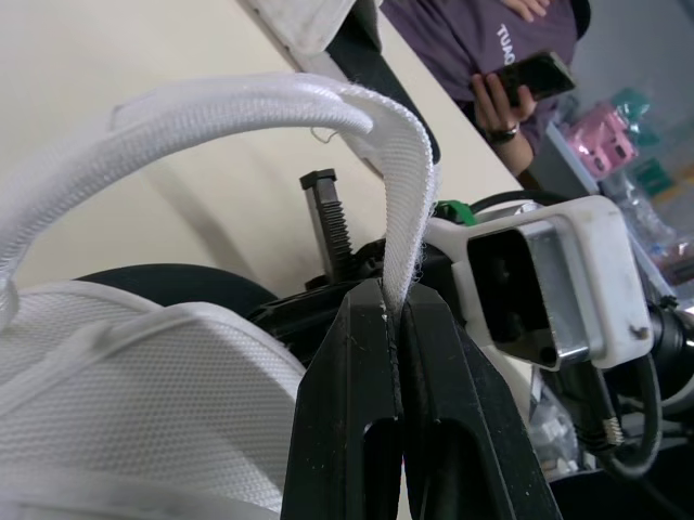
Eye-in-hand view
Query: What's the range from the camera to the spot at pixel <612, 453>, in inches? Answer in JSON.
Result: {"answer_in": 5.2}
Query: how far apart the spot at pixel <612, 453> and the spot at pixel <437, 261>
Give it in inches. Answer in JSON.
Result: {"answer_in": 3.3}
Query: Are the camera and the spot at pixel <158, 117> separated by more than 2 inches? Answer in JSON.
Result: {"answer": true}
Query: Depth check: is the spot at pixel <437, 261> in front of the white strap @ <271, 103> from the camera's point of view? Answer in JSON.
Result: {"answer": false}
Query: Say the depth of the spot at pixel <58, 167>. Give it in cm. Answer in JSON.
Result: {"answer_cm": 6.6}
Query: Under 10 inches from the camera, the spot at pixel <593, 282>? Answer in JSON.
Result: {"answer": true}
